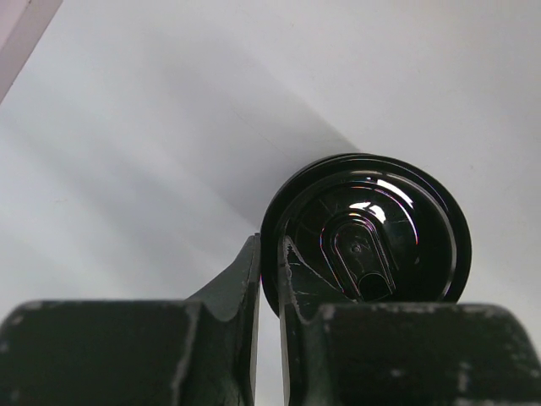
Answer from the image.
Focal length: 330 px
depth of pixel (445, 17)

8.4in

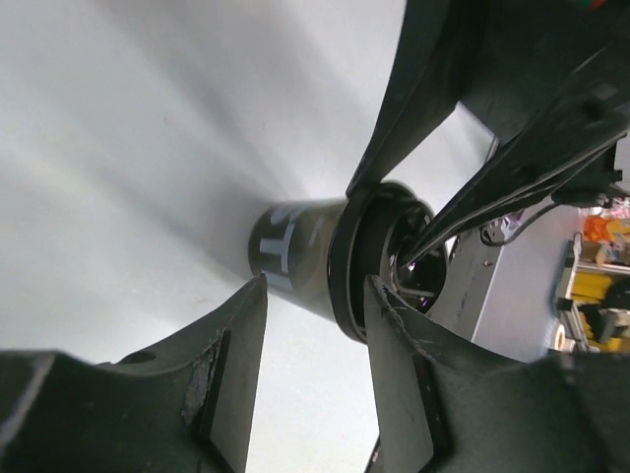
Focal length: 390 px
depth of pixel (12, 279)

6.7in

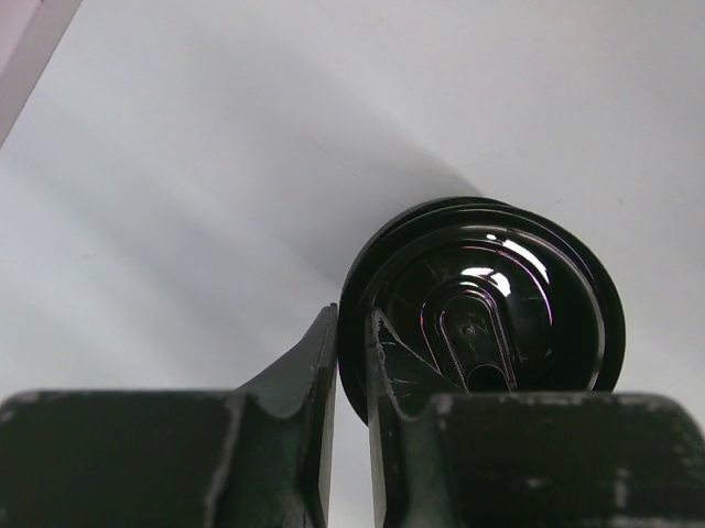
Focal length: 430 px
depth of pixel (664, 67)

8.3in

